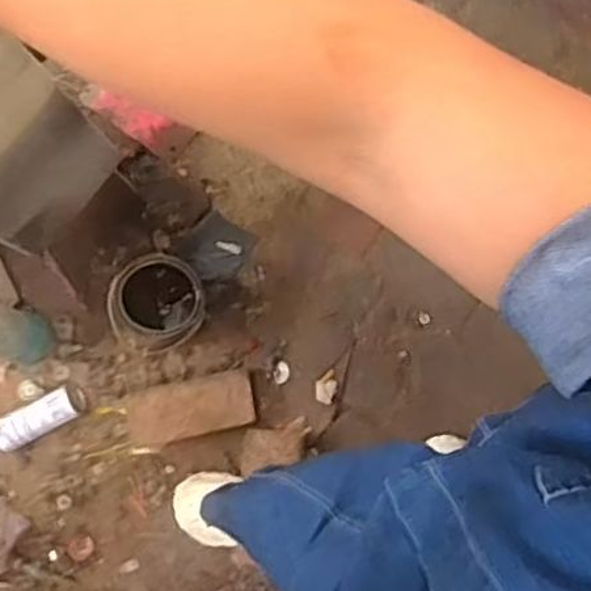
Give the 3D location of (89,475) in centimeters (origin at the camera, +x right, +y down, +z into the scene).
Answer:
(-37.8, 32.7, 154.1)

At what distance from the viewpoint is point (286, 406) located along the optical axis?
5.005 feet

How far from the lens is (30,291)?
1.568m

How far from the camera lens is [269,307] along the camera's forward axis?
5.222ft

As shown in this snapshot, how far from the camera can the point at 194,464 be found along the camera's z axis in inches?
59.59

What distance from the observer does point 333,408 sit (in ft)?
4.996

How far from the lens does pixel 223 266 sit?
1601mm

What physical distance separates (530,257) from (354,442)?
4.444 feet

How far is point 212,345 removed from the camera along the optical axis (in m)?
1.552

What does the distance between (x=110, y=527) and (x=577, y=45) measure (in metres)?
1.371

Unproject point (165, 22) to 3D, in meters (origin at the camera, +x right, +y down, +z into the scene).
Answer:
(-0.041, -0.086, 0.235)

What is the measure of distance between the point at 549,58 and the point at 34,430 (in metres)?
1.284

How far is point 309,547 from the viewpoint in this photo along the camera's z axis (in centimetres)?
82.2

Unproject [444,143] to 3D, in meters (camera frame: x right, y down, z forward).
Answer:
(0.046, -0.047, 0.225)

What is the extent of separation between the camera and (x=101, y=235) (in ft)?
5.130

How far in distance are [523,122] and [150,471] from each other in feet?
4.545
